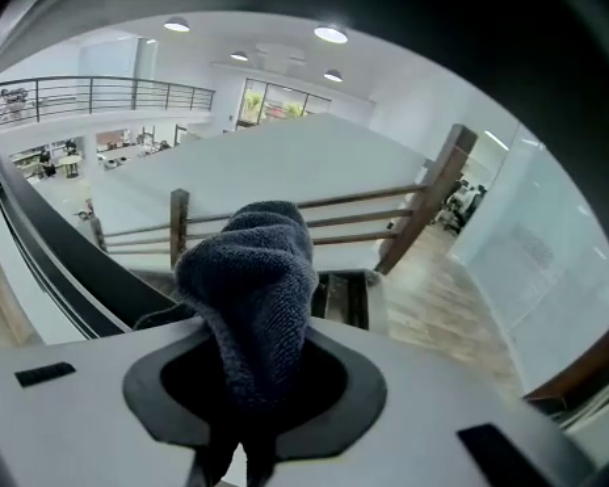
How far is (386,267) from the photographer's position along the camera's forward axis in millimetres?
1602

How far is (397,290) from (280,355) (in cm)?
174.8

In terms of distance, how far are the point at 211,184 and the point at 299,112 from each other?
19.085 ft

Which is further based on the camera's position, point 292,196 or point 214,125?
point 214,125

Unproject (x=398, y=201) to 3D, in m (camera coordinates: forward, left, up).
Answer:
(1.421, -0.697, 0.294)

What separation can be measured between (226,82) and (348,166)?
22.835 ft

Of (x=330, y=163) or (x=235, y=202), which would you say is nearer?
(x=330, y=163)

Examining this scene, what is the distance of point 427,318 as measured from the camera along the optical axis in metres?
1.487

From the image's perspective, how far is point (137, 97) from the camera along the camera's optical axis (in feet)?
10.061

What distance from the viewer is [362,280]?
157.1 cm

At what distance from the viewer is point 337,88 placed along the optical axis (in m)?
4.874

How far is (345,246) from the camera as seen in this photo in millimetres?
1651

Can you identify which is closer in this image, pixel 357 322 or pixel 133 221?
pixel 357 322

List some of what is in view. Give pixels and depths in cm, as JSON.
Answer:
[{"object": "wooden balustrade", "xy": [423, 205], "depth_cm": 130.8}, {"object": "dark blue cloth", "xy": [253, 271], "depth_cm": 8.6}]

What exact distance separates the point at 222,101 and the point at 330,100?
3.810 metres

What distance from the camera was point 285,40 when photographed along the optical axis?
3.422 meters

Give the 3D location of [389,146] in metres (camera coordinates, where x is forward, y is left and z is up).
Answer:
(1.264, -0.606, 0.648)

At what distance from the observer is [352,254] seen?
5.465ft
